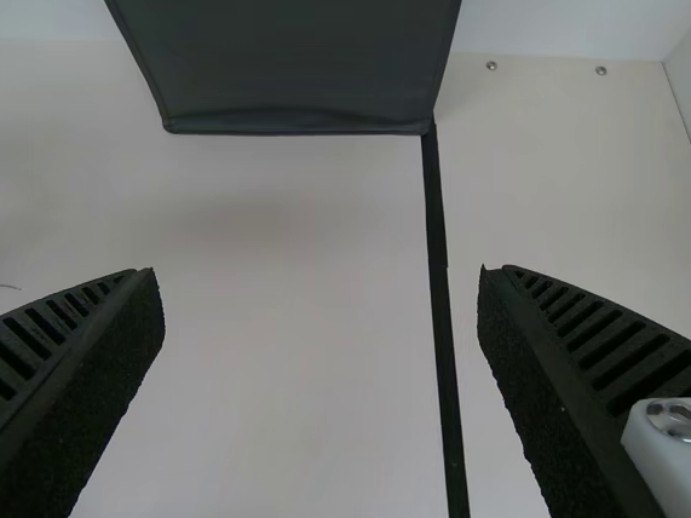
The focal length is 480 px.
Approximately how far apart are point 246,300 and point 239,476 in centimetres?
15.1

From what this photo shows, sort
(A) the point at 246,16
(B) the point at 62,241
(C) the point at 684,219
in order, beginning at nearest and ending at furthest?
(A) the point at 246,16, (B) the point at 62,241, (C) the point at 684,219

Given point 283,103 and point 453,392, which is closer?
point 453,392

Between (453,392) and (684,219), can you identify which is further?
(684,219)

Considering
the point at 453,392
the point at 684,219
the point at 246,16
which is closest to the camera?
the point at 246,16

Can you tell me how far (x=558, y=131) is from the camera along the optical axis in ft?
1.79

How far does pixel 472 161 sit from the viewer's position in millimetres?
523

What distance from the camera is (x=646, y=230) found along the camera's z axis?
495mm

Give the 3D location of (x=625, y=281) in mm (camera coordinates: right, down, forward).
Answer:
(281, 23, 471)

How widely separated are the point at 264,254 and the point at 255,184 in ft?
0.27

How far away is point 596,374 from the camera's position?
0.251 feet

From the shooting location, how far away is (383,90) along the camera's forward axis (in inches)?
18.49

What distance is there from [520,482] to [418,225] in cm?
25.0

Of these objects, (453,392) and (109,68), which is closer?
(453,392)

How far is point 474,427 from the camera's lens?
16.14 inches

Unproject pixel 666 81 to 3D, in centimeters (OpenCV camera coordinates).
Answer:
(40.5, -22.4, 58.2)

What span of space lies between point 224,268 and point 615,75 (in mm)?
530

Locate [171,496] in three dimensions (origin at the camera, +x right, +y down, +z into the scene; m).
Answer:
(-0.139, 0.190, 0.383)

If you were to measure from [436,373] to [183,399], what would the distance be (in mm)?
223

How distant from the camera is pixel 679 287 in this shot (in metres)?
0.47

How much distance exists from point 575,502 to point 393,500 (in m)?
0.35

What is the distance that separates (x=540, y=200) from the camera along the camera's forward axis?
50.5cm

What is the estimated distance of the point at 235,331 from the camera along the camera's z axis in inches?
17.27
